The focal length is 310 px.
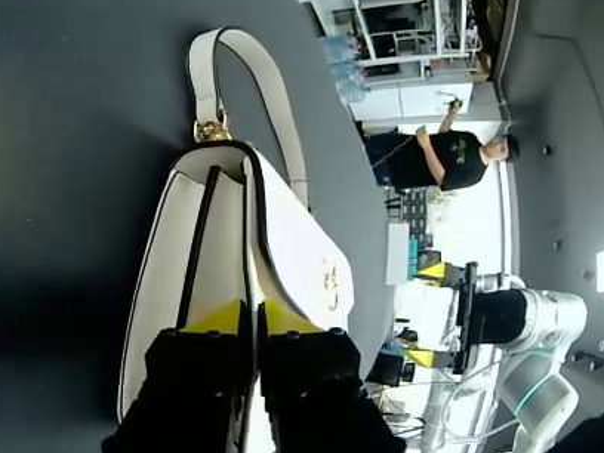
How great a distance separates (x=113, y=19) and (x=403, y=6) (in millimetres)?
3829

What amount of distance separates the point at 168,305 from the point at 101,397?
5.6 centimetres

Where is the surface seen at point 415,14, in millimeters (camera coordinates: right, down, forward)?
(1460, -2415, 2914)

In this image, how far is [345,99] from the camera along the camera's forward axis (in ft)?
12.631

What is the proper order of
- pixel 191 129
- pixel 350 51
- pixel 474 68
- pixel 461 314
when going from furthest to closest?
pixel 474 68 > pixel 350 51 > pixel 461 314 > pixel 191 129

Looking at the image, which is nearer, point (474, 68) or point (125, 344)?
point (125, 344)

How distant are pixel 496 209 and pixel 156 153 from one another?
6461 mm

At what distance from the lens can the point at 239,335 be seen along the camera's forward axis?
92 mm

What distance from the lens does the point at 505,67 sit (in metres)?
4.386

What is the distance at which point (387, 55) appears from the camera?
3744 mm

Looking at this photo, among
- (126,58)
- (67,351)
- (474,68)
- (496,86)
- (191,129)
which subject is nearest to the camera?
(67,351)

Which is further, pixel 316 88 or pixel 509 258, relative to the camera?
pixel 509 258

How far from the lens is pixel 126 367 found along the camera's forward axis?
0.113 m

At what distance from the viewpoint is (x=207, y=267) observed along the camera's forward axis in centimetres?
12.4

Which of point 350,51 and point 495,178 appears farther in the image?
point 495,178

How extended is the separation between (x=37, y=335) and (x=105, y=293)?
0.037 meters

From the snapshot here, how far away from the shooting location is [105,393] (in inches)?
4.16

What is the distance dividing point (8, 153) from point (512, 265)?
245.15 inches

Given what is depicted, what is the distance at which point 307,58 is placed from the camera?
1.168 ft

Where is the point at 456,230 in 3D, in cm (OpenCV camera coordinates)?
(296.5, 13.6, 547.8)

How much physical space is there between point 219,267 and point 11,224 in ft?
0.274

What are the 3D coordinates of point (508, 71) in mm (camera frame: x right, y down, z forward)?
(3993, -2639, 4368)

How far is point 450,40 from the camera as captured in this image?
3384mm
